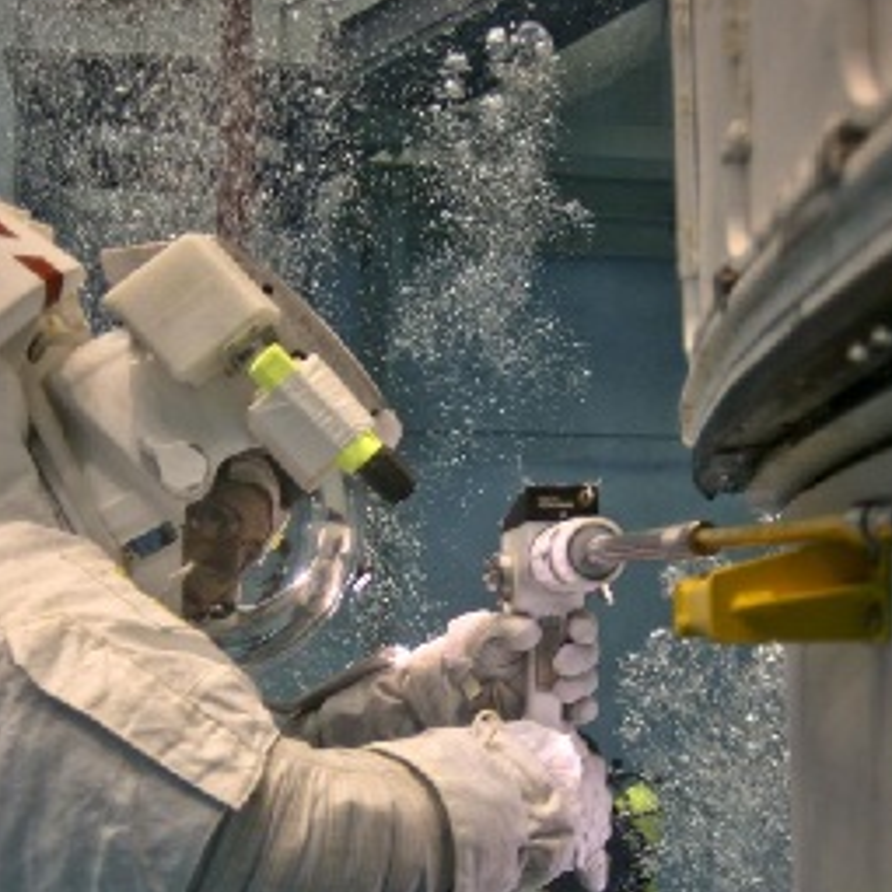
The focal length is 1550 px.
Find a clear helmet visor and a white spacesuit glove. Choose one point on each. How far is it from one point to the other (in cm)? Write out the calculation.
Clear helmet visor: pixel (292, 578), depth ≈ 142.9 cm
White spacesuit glove: pixel (456, 680), depth ≈ 149.6 cm
Difference in the image plane ≈ 18.0 cm
Depth difference = 149.6 − 142.9 = 6.7 cm
Distance = √(difference in the image plane² + depth difference²) = √(18.0² + 6.7²) = 19.2 cm
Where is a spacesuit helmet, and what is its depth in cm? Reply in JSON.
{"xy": [218, 446], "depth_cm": 127.5}
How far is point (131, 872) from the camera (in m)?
1.01
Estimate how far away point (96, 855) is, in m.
1.01
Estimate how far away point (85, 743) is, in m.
1.00
